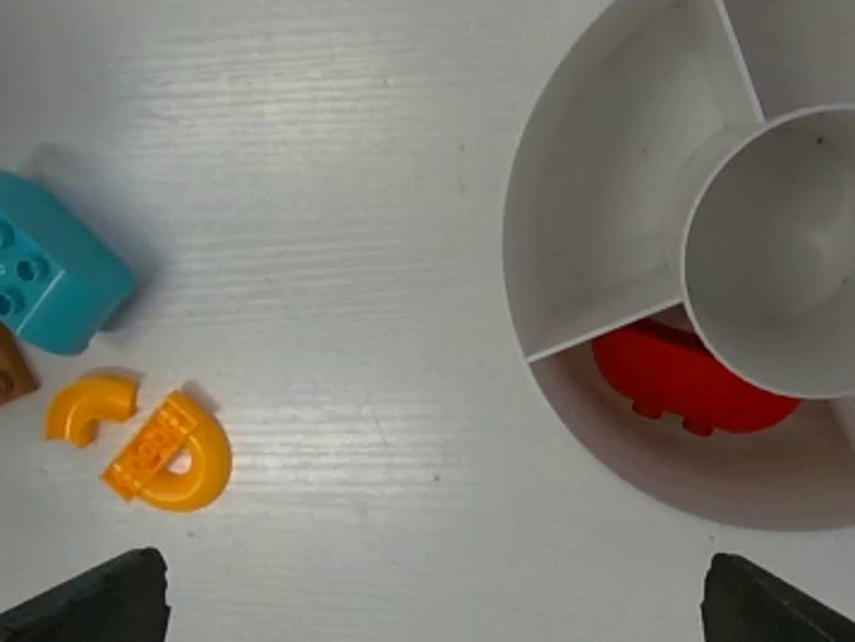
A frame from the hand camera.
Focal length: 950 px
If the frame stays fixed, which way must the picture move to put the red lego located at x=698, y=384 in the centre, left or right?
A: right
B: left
B: left
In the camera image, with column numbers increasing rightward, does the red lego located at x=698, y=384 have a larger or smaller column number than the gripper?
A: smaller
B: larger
B: larger
